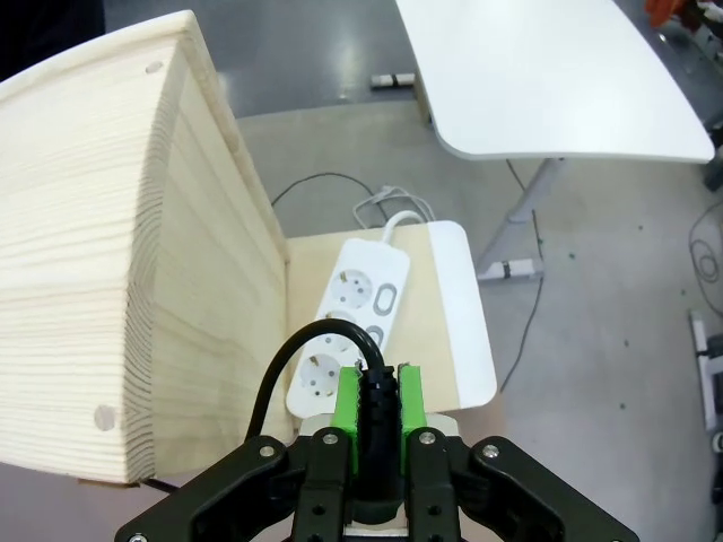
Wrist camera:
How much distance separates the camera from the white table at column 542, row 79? Seen from the camera, the white table at column 542, row 79 lies at a depth of 60.9 centimetres.
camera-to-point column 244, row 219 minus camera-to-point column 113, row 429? The extra depth of point column 244, row 219 over point column 113, row 429 is 16.9 centimetres.
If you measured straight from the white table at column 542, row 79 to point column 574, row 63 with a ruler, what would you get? Point column 574, row 63 lies at a distance from the white table at column 542, row 79 of about 11.0 centimetres.
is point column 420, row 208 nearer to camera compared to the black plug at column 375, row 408 no
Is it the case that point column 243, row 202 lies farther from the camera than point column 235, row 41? no
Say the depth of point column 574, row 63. In this image, the depth of point column 574, row 63 is roughly 63.0 centimetres.
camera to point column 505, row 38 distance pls The depth of point column 505, row 38 is 64.5 centimetres.
